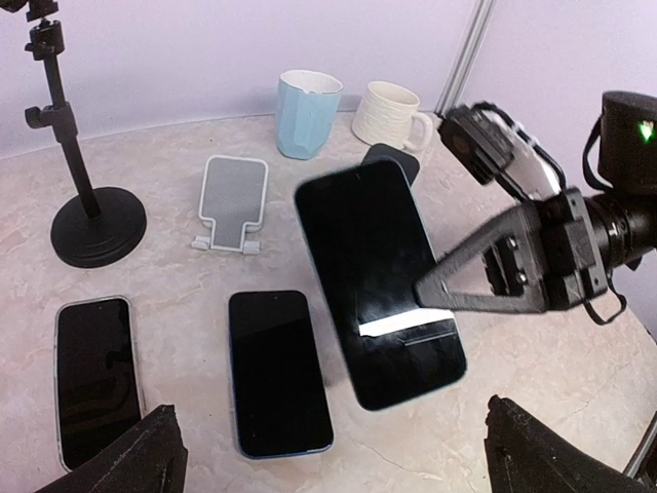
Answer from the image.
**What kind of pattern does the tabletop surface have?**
A mottled, marble-like pattern.

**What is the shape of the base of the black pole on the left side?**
The base is a round, flat disc.

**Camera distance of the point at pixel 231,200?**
35.4 cm

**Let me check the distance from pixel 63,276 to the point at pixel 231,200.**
19.2 cm

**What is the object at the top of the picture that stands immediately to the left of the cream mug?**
It is a light blue cup.

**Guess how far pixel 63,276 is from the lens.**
29.1 cm

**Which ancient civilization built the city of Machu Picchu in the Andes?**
Machu Picchu was built by the Inca civilization.

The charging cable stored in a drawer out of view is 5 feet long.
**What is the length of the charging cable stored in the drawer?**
5 feet.

